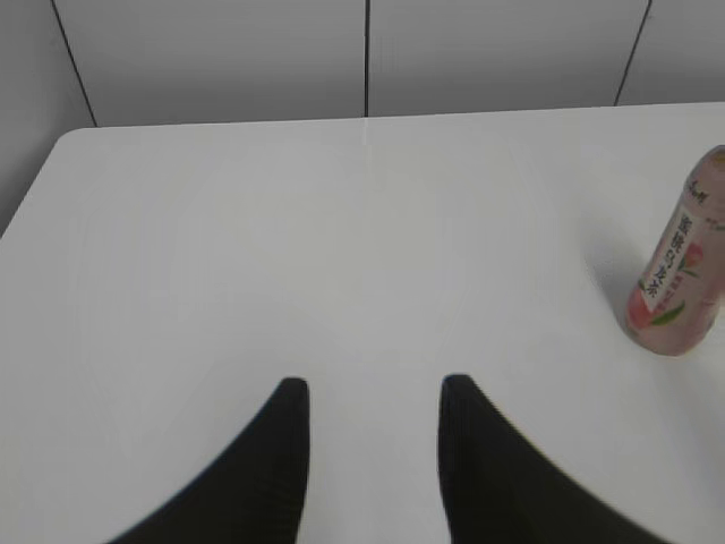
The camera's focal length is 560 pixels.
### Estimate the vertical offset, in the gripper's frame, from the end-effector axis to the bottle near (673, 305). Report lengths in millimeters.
117 millimeters down

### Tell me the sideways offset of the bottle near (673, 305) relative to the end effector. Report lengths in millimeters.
235 millimeters to the right

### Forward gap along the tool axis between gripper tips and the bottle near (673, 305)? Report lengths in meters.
about 0.293 meters

